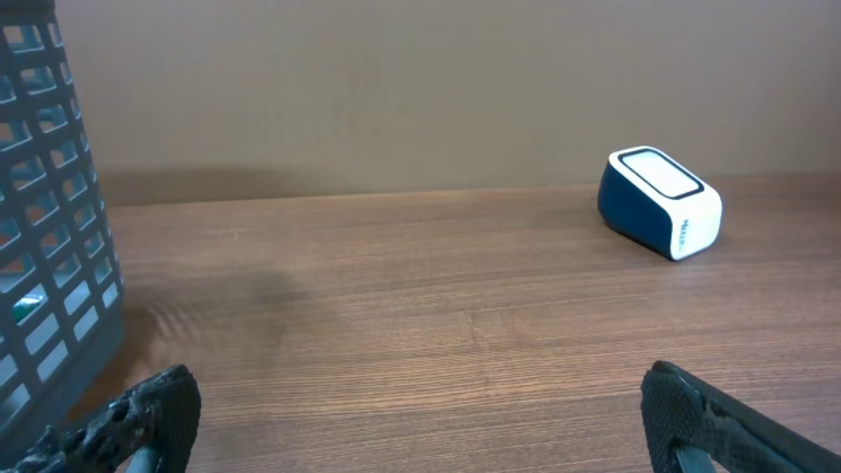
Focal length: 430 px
Relative to the jaws, the side-to-side position of the white barcode scanner is 25.1 centimeters right.
The gripper's remaining advance to be level with the white barcode scanner is 35.0 centimeters.
